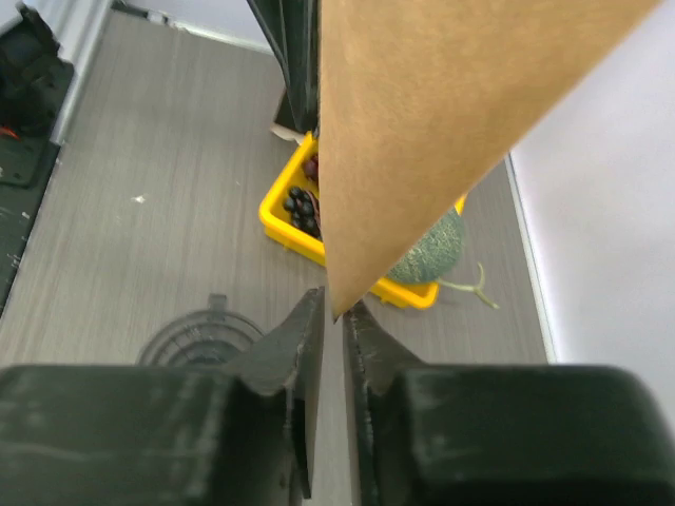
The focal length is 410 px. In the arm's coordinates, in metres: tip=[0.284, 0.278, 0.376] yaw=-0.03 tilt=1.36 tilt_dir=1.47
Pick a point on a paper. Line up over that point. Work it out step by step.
Paper: pixel (435, 84)
Going straight down, the gripper lands at: (331, 302)
Offset right in the image ≈ -0.013 m, ignoring height (the point only appears right of the landing spot because of the viewpoint)
Offset up in the image ≈ 0.007 m
Image right, in the arm's axes = (cos(yaw), sin(yaw)) = (cos(-0.03), sin(-0.03)) = (1.000, -0.030)
Image up, in the arm's axes = (-sin(yaw), cos(yaw)) = (0.030, 1.000)
Move = offset right × image right + offset up × image up = -0.013 × (1.000, -0.030) + 0.007 × (0.030, 1.000) = (-0.013, 0.007) m
Target = tip + move = (0.284, 0.278) + (-0.013, 0.007) = (0.271, 0.285) m
Distance to move = √((-0.013)² + 0.007²) = 0.015 m
Lined up before the move (within 0.02 m)? 0.015 < 0.02, so yes
